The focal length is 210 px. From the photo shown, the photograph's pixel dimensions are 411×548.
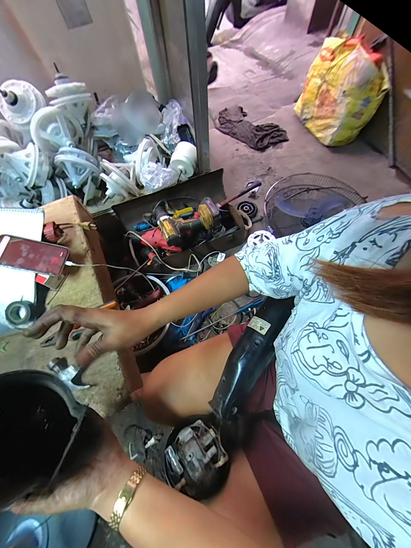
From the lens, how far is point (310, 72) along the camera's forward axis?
113.2 centimetres

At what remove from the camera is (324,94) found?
3.574ft

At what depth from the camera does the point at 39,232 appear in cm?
53.3

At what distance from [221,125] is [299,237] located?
4.663ft

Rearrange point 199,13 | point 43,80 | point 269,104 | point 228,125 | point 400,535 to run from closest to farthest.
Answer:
point 400,535, point 199,13, point 43,80, point 228,125, point 269,104

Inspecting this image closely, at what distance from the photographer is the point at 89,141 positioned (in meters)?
0.86

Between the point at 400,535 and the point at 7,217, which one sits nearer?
the point at 400,535

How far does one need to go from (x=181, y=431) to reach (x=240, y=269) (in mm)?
307

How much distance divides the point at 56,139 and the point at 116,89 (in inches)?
17.06

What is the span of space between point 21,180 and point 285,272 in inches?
37.68

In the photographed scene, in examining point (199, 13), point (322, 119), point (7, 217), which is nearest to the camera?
point (199, 13)

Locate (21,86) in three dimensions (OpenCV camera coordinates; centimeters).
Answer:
(-60.4, -61.4, 67.6)

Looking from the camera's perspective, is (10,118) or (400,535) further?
(10,118)

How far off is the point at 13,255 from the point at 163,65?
0.88 meters

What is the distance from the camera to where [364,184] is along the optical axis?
109.2 cm

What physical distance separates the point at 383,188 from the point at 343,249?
3.982ft

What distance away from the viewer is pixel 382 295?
6.64 inches

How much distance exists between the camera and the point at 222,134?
1.28m

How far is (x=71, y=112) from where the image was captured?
0.74m

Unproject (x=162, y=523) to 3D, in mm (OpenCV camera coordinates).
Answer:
(-51, 295, 244)

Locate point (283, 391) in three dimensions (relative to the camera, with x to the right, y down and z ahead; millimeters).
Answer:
(144, 219, 384)

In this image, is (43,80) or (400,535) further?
(43,80)

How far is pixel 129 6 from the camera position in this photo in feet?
4.82
